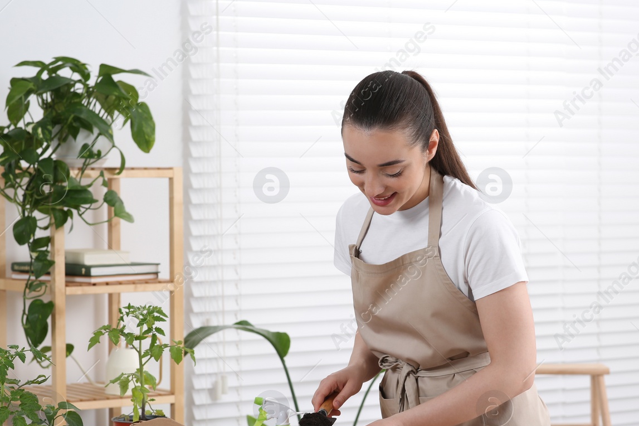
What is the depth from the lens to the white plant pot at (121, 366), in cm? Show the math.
Opposite edges: (123, 346), (117, 395)
Actual size parallel to the image plane ~ 12.4 cm
Size in pixels = sqrt((123 - 117)**2 + (395 - 346)**2) = 49 px
Focal length ~ 2060 px
Depth = focal length * actual size / size in pixels = 2060 * 12.4 / 49 = 521.3 cm
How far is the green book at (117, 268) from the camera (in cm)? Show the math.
Opposite edges: (65, 269), (159, 268)
Actual size parallel to the image plane ~ 23.4 cm
Size in pixels = sqrt((159 - 65)**2 + (269 - 268)**2) = 94 px
Depth = focal length * actual size / size in pixels = 2060 * 23.4 / 94 = 512.8 cm
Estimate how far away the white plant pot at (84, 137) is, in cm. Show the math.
Opposite edges: (57, 148), (111, 148)
Actual size parallel to the image plane ~ 13.2 cm
Size in pixels = 111 - 57 = 54 px
Depth = focal length * actual size / size in pixels = 2060 * 13.2 / 54 = 503.6 cm
